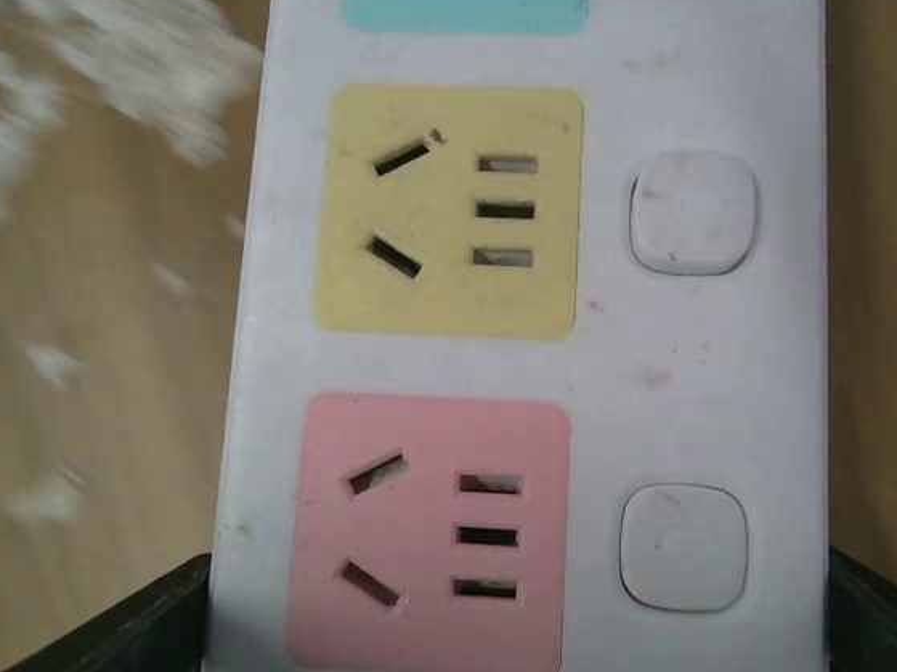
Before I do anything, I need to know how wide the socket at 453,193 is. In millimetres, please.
33 millimetres
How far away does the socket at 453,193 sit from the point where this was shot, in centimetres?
8.0 centimetres
